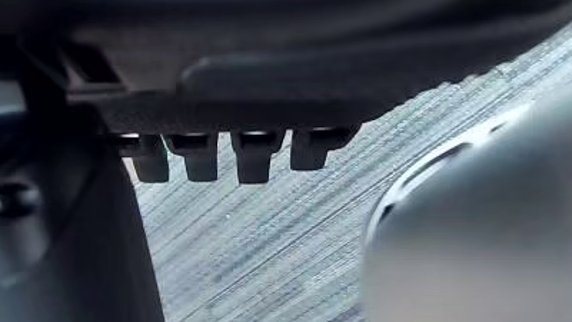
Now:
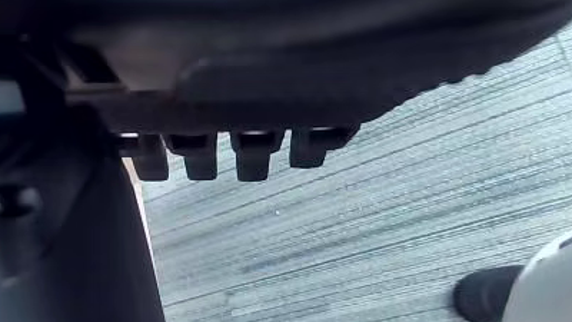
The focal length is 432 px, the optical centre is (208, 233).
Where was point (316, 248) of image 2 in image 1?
[273, 237]
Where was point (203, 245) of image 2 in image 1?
[172, 269]
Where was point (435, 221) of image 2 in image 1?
[368, 175]
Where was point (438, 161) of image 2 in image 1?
hidden
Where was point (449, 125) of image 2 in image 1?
hidden
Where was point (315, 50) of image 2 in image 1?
on the gripper
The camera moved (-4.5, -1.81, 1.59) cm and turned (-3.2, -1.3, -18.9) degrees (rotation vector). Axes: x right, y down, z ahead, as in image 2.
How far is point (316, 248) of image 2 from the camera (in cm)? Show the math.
In image 1: (273, 237)
Lens distortion: small
Corrected for the turn = (273, 237) rotated by (3.2, 1.3, 18.9) degrees = (282, 236)
Parallax in x = 282 - 316 = -34 px
Pixels from centre = 282 - 208 = 74 px
Depth = (focal length * move right - pixels from centre * move ahead) / parallax = (432 * (-4.5) - 74 * 1.59) / (-34) = (-1944 - 117.66) / (-34) = -2061.66 / (-34) = 60.6 cm
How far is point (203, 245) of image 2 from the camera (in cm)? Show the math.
In image 1: (172, 269)
Lens distortion: small
Corrected for the turn = (172, 269) rotated by (3.2, 1.3, 18.9) degrees = (176, 233)
Parallax in x = 176 - 203 = -27 px
Pixels from centre = 176 - 208 = -32 px
Depth = (focal length * move right - pixels from centre * move ahead) / parallax = (432 * (-4.5) - (-32) * 1.59) / (-27) = (-1944 - (-50.88)) / (-27) = -1893.12 / (-27) = 70.1 cm
